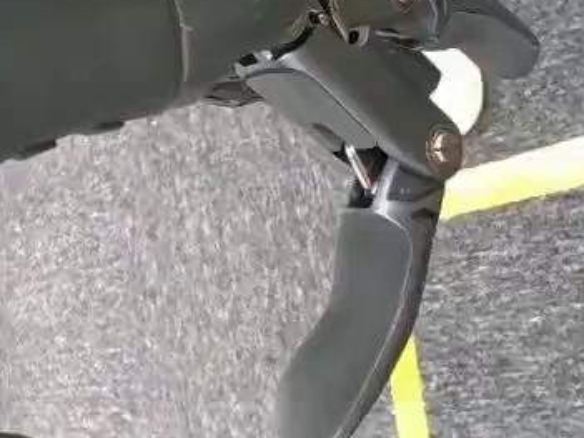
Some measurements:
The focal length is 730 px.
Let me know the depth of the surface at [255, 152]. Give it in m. 0.98 m
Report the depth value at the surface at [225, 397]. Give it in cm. 103 cm
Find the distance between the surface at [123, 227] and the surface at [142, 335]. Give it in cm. 18 cm
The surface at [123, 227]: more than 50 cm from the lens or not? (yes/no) Yes
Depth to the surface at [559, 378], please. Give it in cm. 65 cm
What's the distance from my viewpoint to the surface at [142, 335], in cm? 118 cm
